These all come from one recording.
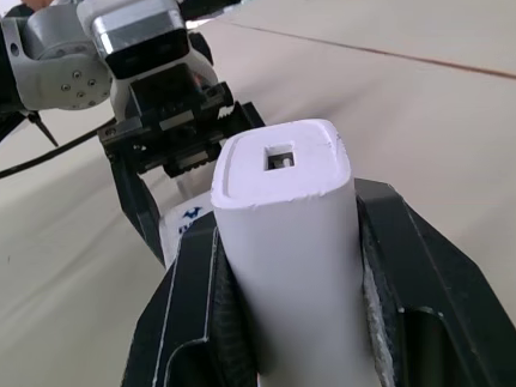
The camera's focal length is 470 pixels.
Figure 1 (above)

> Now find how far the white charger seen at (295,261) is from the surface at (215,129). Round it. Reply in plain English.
About 21 cm.
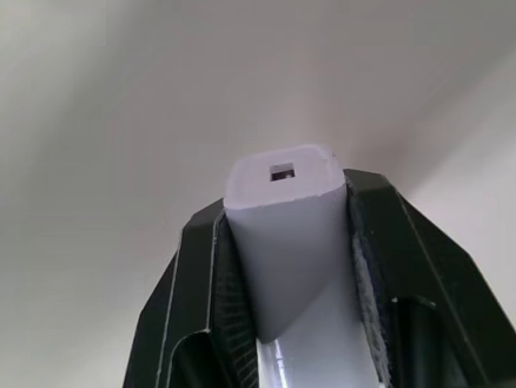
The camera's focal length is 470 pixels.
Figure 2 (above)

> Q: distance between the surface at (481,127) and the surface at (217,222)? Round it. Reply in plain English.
Somewhere around 7 cm.
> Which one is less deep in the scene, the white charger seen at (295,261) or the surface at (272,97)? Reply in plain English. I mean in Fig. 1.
The white charger seen at (295,261), by the look of it.
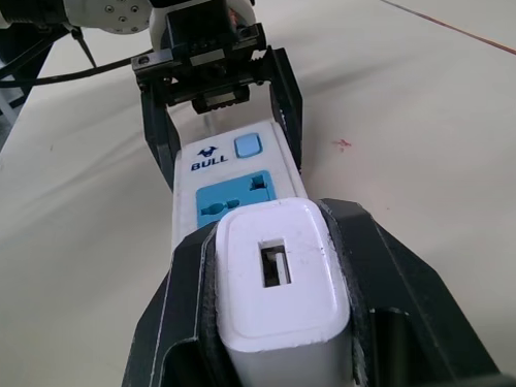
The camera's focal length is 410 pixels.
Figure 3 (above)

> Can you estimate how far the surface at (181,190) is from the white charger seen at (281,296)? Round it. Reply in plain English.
I get 13 cm.
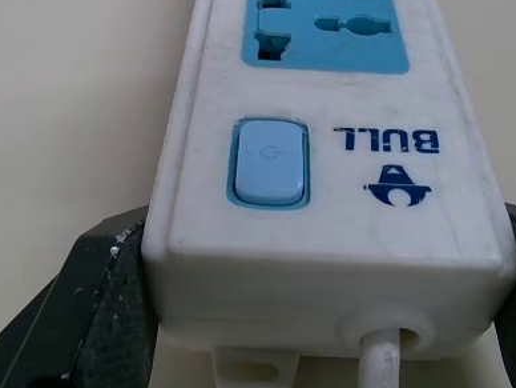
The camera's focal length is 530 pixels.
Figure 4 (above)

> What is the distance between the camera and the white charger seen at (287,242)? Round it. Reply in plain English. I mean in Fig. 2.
Approximately 8 cm.
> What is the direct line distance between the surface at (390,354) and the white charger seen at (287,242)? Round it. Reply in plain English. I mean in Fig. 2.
Around 2 cm.
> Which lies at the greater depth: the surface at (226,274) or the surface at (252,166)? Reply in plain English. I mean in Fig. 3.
It's the surface at (252,166).
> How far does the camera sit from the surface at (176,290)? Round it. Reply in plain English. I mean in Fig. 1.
It's roughly 7 cm from the lens.
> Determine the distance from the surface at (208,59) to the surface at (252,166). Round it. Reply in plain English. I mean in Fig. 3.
approx 7 cm
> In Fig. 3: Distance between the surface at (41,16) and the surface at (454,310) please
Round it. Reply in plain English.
Roughly 29 cm.
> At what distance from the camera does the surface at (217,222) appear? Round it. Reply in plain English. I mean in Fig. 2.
The surface at (217,222) sits about 8 cm away.
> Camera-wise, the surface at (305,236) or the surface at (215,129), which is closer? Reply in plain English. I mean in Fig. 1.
Looks like the surface at (305,236).
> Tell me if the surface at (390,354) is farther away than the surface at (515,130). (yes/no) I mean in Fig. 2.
No
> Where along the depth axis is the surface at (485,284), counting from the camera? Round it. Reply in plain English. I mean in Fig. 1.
I'd say 6 cm.
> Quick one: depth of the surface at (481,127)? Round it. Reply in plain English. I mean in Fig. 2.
It's roughly 11 cm from the lens.
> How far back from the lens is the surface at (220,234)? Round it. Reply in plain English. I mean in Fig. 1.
Approximately 7 cm.
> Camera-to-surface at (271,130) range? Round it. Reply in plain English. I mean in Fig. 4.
Maybe 9 cm.
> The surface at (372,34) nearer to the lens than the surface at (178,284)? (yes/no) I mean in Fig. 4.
No
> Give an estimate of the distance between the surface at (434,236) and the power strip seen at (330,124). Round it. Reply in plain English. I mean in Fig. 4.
About 3 cm apart.
